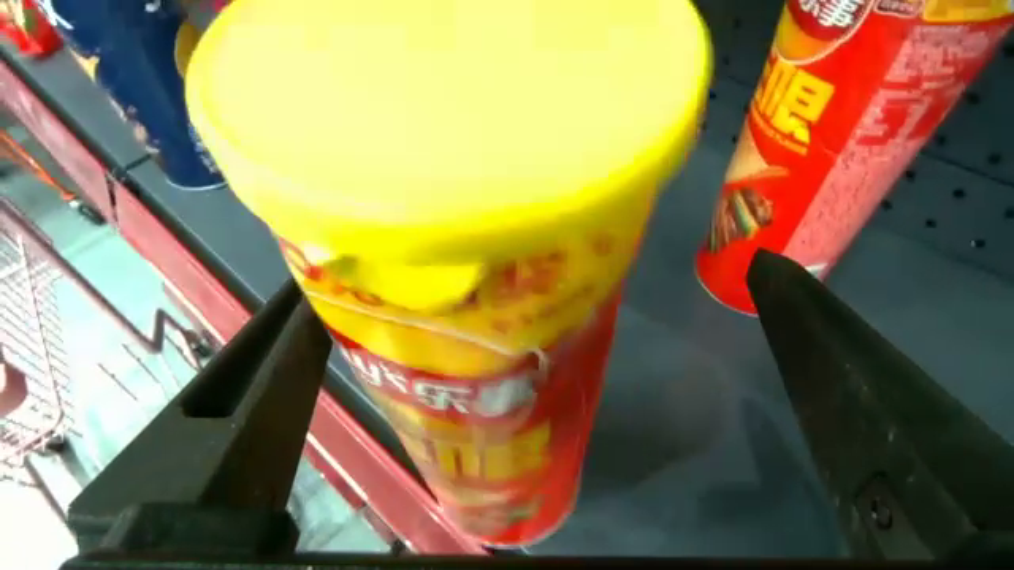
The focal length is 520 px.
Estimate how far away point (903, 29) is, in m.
0.158
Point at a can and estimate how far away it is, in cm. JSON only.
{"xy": [875, 64], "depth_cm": 16.8}
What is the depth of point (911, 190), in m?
0.309
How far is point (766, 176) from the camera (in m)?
0.223
